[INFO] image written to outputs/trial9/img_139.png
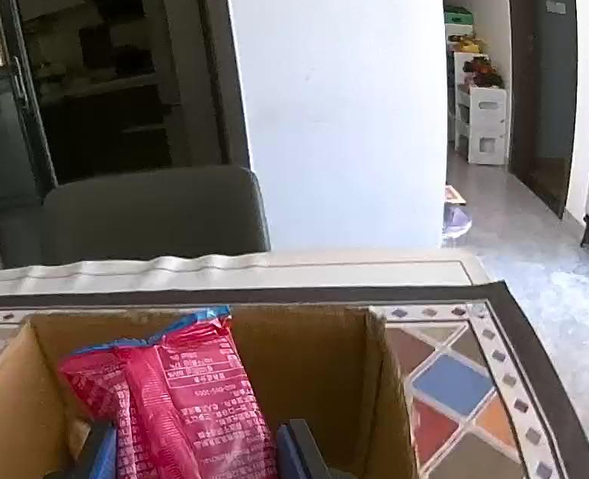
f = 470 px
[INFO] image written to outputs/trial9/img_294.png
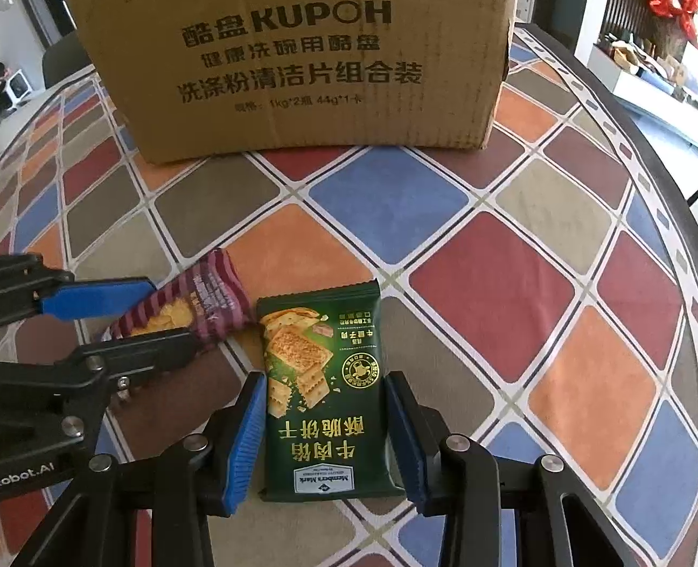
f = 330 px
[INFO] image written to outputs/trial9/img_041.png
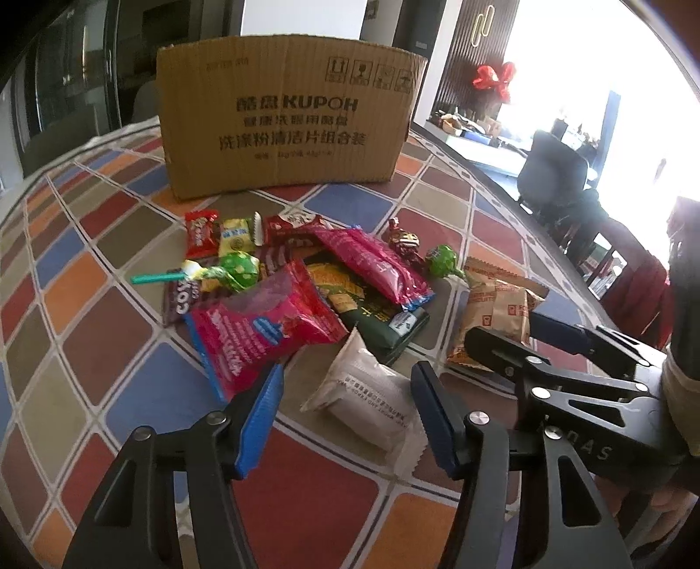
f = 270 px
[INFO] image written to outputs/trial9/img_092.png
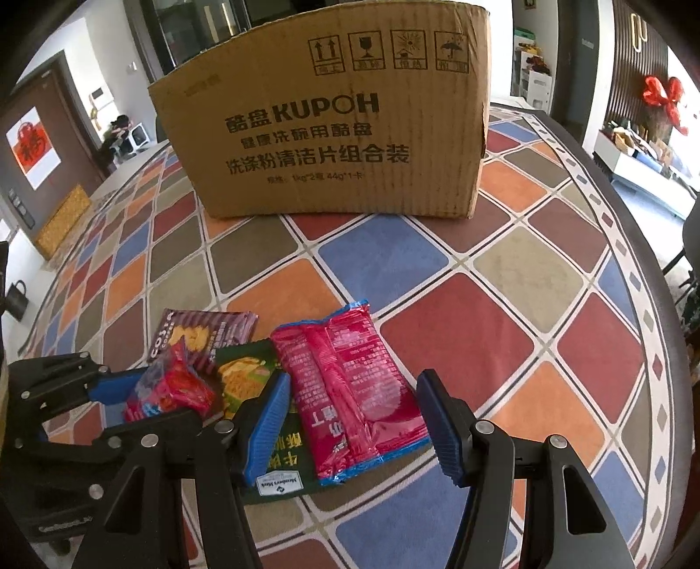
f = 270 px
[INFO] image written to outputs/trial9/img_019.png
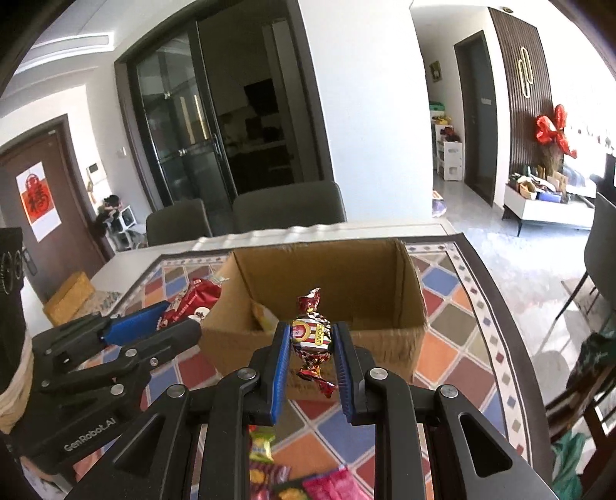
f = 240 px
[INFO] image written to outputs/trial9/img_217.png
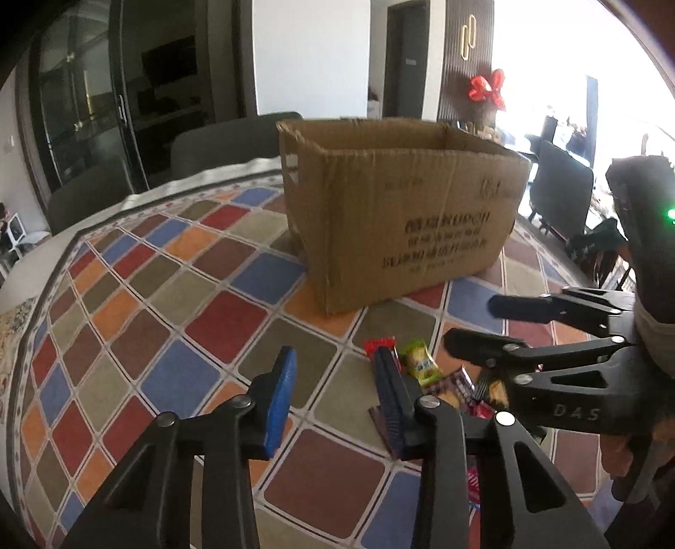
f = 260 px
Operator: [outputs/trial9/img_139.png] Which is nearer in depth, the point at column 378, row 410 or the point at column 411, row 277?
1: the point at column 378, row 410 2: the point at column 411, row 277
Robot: 1
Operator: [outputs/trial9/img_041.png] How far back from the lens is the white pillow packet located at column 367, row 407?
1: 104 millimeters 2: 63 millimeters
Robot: 1
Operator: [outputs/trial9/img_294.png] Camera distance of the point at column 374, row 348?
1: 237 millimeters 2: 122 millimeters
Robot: 2
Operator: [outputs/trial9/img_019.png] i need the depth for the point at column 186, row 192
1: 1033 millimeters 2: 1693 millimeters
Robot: 2
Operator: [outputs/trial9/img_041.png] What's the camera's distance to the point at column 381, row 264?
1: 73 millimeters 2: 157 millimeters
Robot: 2
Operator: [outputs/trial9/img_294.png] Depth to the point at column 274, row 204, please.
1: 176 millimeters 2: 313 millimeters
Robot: 1
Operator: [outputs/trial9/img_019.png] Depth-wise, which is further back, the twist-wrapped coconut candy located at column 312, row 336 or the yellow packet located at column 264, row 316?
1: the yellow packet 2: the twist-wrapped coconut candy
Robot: 1
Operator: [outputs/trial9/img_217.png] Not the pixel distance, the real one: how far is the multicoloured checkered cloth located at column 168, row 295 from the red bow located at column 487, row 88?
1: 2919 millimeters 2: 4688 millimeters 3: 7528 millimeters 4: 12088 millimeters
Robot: 1
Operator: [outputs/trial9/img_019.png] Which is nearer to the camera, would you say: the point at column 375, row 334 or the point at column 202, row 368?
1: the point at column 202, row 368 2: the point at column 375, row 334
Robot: 2
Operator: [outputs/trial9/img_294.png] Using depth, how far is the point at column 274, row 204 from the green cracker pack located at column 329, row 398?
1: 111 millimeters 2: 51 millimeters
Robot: 1
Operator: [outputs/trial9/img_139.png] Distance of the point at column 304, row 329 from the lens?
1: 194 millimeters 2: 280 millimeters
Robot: 2
